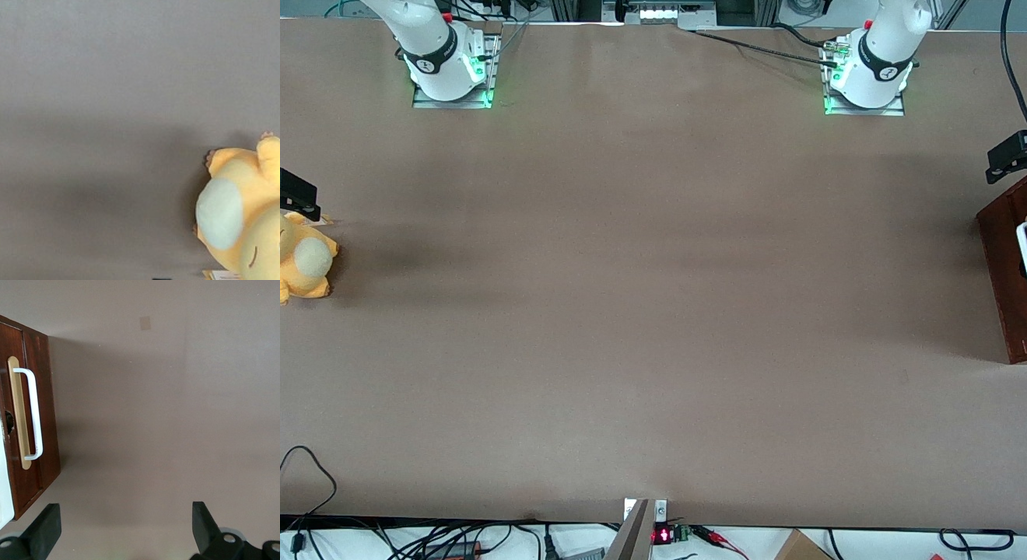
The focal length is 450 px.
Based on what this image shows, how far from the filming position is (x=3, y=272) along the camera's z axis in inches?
23.90

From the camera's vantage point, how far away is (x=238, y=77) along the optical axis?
0.600 m

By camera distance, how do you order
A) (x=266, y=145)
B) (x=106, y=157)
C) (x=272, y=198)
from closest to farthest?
(x=272, y=198) → (x=266, y=145) → (x=106, y=157)

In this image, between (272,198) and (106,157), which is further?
(106,157)

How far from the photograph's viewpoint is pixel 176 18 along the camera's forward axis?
1.868 ft

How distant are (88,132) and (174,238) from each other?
0.192 meters

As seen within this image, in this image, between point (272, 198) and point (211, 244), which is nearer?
point (272, 198)

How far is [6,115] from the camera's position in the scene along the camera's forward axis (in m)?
0.558

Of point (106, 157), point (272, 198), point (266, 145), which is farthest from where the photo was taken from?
point (106, 157)

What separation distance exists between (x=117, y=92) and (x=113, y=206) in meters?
0.154

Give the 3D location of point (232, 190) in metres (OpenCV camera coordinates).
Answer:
(0.104, 0.057, 0.539)

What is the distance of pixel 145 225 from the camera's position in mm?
627

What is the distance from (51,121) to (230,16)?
0.260 metres

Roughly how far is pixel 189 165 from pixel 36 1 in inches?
11.44

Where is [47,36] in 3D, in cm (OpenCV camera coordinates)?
(-11.3, -12.9, 54.5)

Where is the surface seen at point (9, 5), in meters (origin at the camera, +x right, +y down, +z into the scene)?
(-0.158, -0.166, 0.528)

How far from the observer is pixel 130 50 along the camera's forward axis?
0.567 metres

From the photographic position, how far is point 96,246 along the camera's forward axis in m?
0.624

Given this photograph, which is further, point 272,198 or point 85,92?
point 85,92

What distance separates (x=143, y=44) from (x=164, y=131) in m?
0.116

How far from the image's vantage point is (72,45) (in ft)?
1.815

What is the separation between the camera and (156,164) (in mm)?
609
